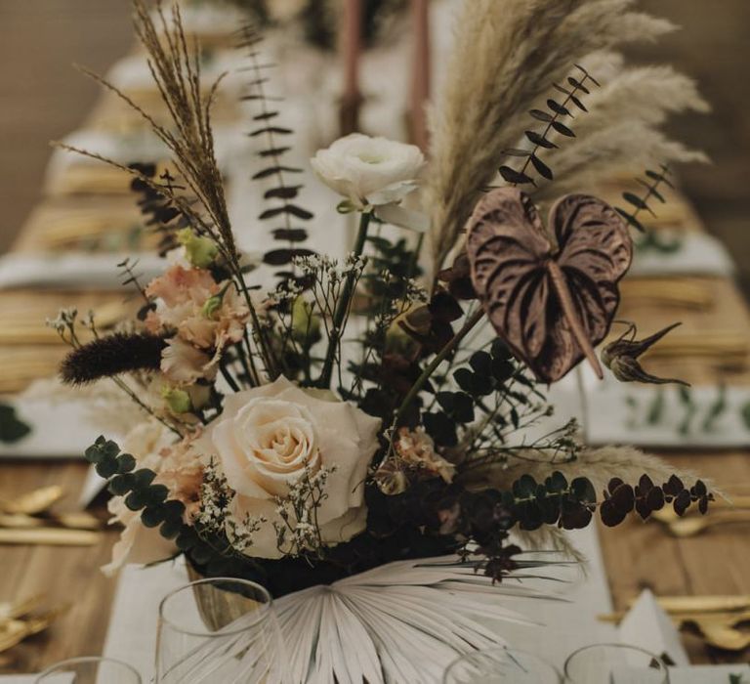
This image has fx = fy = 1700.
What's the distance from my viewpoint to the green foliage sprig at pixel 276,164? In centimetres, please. roughly 116.3 centimetres
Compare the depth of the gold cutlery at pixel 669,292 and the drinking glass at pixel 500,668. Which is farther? the gold cutlery
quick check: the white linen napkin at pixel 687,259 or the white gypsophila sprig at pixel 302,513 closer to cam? the white gypsophila sprig
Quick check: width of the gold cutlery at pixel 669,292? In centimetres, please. roughly 2.9 centimetres
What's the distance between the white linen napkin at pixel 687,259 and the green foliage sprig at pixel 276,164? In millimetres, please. roughly 872 millimetres
